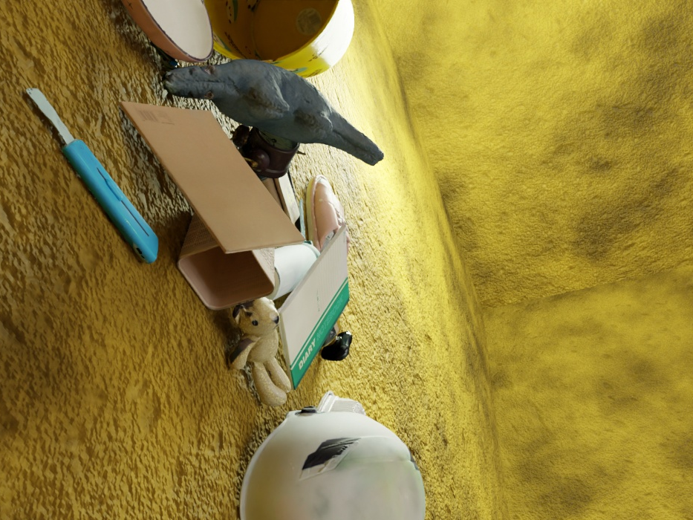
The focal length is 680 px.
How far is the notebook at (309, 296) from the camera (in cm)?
99.6
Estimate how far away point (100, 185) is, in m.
0.639
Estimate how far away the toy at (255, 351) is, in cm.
84.7
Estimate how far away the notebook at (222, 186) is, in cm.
76.3
